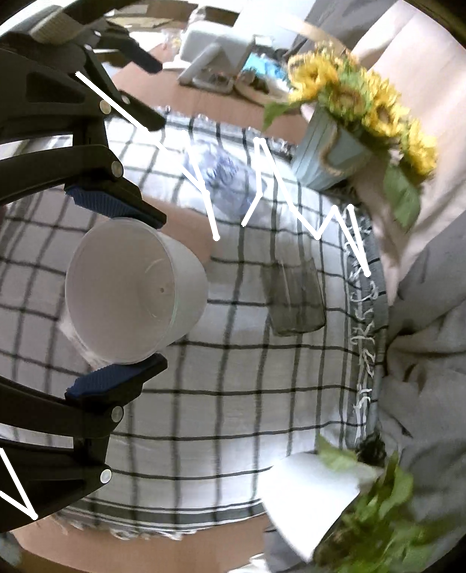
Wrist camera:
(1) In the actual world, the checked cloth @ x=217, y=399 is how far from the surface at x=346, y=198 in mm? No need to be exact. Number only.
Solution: 443
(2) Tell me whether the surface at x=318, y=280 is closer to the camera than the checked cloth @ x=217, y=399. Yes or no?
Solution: no
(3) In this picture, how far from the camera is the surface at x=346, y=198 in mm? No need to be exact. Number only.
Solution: 417
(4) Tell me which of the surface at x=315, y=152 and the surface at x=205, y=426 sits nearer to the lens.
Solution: surface at x=205, y=426
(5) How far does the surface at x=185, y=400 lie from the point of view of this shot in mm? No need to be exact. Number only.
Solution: 238
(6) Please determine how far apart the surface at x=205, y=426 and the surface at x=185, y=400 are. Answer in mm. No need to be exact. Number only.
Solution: 43
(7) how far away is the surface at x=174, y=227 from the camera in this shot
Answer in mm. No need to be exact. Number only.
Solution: 225
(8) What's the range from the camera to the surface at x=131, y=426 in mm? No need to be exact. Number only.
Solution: 206
